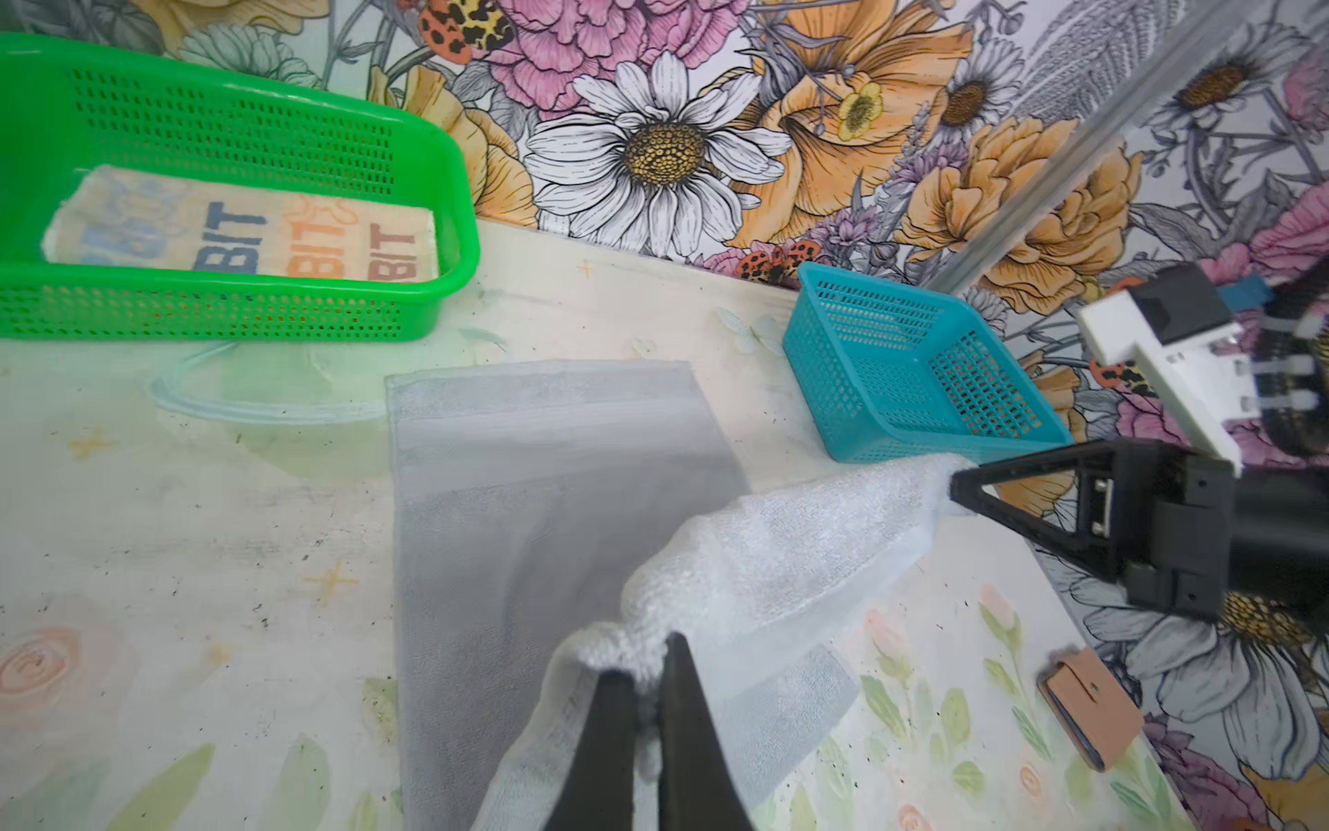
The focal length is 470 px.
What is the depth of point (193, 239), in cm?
39.0
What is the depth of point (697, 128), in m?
0.587
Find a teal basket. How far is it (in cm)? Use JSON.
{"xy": [911, 379], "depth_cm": 74.1}
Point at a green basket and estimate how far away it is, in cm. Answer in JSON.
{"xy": [94, 105], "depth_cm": 40.9}
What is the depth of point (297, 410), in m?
0.382
